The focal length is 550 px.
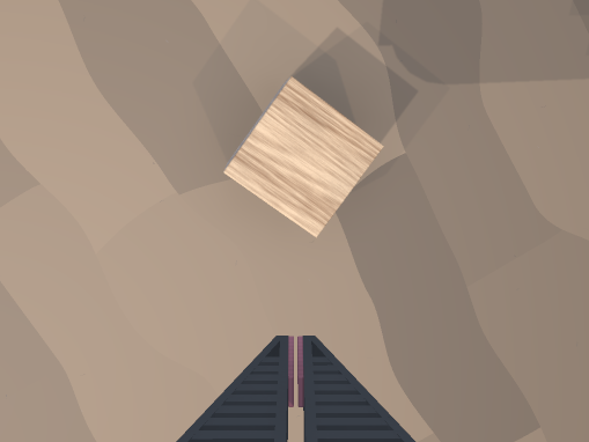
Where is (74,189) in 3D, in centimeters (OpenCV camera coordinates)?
(-11.9, -1.7, 30.0)

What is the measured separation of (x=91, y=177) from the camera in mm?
300

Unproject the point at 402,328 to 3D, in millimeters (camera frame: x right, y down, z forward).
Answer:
(64, 64, 331)

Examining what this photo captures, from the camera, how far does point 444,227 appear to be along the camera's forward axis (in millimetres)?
322

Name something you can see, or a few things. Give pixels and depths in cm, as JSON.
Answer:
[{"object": "block", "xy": [302, 156], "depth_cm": 25.4}]

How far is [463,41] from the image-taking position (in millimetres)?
303

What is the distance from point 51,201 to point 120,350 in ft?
0.302

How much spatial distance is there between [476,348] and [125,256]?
21.4 cm

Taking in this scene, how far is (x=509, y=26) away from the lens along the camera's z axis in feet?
0.995

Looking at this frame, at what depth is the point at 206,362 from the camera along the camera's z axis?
1.066 feet

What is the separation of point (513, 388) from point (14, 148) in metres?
0.321

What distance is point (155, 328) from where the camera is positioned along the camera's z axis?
319 mm

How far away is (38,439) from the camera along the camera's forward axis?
32.5 cm

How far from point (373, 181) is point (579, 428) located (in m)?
0.210

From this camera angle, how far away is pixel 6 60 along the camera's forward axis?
28.5cm
